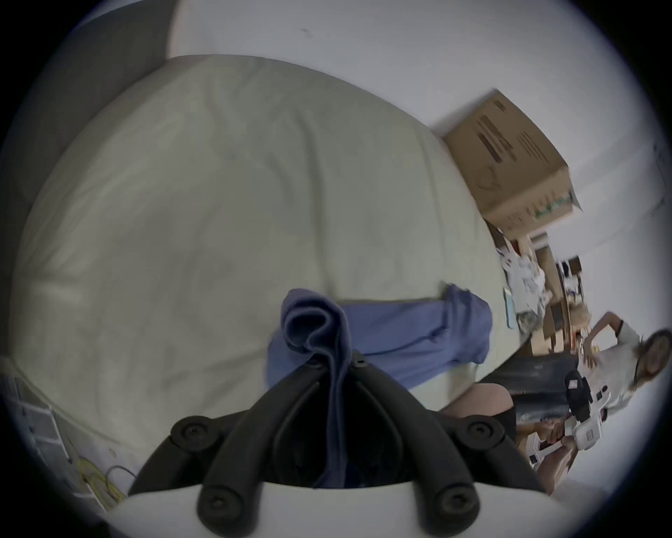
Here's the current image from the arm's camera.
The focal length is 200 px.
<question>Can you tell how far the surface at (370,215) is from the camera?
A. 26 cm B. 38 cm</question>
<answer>B.</answer>
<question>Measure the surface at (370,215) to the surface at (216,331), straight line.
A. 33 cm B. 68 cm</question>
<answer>A.</answer>
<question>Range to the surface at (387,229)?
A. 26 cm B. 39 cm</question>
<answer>B.</answer>
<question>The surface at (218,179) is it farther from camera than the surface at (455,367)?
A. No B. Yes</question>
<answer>A.</answer>
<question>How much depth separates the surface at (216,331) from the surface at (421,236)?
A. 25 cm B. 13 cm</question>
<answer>A.</answer>
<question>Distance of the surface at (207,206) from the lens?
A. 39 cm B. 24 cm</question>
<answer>B.</answer>
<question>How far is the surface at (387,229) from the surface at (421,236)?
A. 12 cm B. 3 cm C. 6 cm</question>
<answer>A.</answer>
